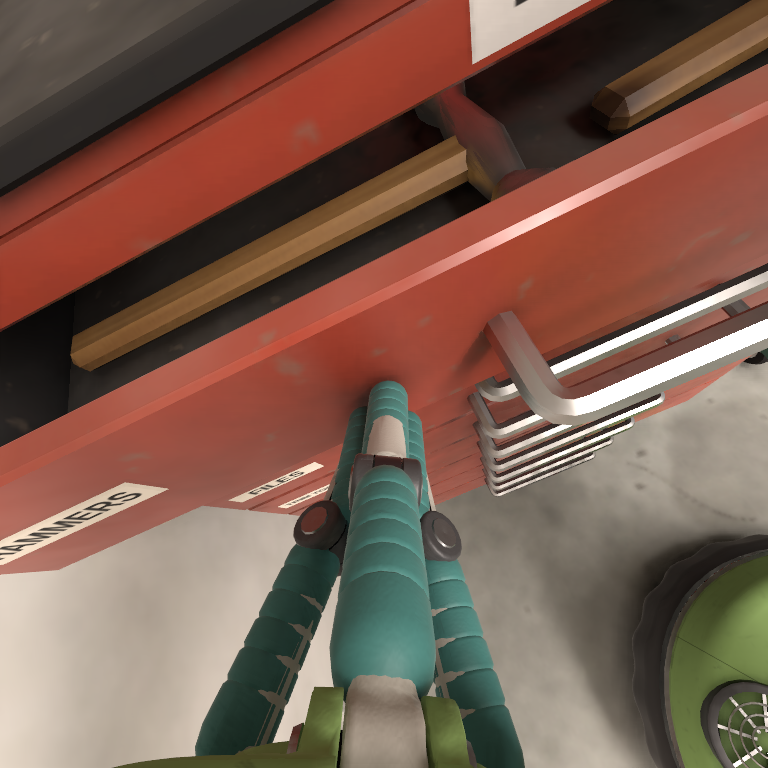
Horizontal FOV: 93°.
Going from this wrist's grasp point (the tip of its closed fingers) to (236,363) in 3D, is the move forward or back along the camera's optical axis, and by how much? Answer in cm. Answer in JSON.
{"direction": "back", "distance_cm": 3.1}

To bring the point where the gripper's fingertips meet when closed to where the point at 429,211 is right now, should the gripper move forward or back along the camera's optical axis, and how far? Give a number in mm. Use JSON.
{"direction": "forward", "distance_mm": 76}

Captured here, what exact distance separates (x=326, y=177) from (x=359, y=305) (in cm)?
19.0

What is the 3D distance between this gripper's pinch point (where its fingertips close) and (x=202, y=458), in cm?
7.0

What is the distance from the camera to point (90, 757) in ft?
1.046

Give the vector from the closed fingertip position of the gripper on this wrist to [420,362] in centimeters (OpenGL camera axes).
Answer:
(1.2, 2.4, -0.1)

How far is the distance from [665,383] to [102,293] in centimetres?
32.9

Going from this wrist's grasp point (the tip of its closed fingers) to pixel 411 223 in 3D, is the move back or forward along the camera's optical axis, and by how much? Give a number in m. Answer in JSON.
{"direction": "forward", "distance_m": 0.077}

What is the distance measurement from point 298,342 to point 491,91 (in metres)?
0.235

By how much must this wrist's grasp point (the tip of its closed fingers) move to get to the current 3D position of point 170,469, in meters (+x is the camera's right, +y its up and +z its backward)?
(-0.080, -0.016, -0.006)

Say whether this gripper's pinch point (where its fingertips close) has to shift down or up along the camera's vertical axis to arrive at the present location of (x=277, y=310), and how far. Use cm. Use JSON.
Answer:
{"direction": "up", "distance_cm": 3.6}

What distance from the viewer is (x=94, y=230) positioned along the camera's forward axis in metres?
0.112

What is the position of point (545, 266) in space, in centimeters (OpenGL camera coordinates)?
(4.7, 3.4, -10.6)

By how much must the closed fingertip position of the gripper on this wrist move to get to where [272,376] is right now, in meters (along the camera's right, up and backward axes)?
(-0.033, 0.018, 0.023)

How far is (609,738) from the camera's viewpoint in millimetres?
719

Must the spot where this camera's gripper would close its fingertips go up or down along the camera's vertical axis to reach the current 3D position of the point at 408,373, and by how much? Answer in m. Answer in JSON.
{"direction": "up", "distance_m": 0.020}

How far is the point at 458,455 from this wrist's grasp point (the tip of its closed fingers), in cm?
36.5

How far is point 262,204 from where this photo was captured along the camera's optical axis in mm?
250

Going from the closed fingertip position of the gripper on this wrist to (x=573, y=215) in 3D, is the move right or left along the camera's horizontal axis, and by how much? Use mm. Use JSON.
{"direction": "right", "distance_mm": 47}

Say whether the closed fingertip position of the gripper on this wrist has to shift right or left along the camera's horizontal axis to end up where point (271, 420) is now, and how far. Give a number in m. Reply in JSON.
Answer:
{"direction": "left", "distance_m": 0.040}
